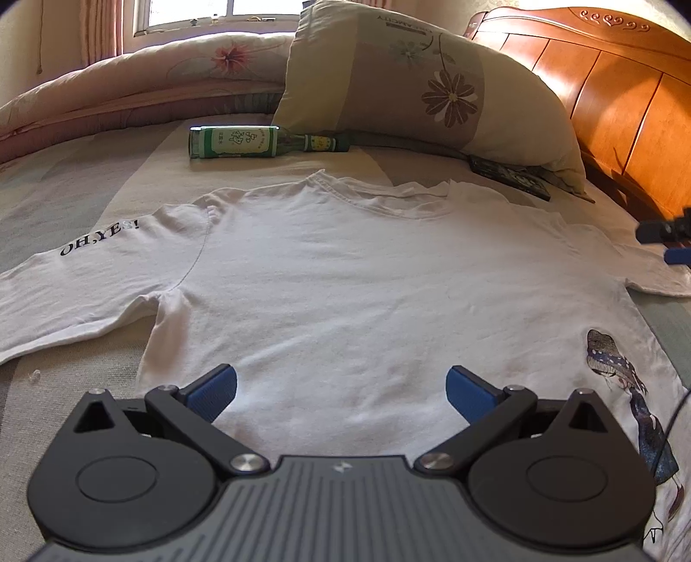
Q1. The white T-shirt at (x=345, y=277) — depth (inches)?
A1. 9.6 in

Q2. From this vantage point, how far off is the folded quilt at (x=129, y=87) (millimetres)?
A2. 505 mm

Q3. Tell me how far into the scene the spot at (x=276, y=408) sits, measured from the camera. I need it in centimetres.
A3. 15.7 cm

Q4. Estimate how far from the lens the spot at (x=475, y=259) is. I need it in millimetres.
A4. 284 mm

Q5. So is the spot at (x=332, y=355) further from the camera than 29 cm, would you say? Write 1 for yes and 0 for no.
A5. 0

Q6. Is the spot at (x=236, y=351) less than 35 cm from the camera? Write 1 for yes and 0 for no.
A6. 1

